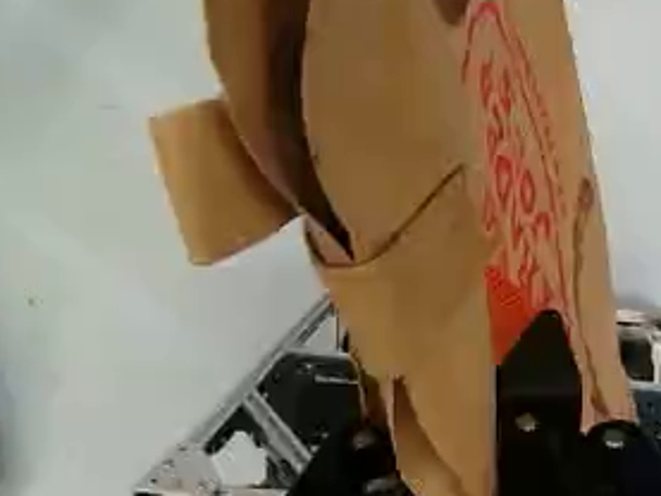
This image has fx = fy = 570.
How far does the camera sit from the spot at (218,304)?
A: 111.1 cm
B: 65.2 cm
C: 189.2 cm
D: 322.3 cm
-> A
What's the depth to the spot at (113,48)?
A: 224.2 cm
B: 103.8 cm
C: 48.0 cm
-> B
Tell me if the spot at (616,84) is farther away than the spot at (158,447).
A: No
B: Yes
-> A
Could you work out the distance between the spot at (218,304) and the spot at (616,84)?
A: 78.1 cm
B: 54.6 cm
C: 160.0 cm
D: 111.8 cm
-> A
